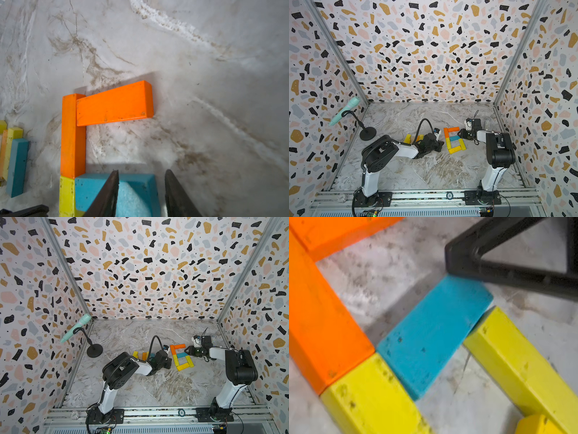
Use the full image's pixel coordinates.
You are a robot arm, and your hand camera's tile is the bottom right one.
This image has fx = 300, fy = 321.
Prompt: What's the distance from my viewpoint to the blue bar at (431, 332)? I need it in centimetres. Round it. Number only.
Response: 15

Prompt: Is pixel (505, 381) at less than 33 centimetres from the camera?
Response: yes

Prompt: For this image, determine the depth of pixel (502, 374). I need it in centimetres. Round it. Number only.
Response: 18

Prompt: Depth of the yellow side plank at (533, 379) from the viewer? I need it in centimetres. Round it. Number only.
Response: 19

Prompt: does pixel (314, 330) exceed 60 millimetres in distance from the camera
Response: yes

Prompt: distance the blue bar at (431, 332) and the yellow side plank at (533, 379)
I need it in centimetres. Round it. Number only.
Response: 7

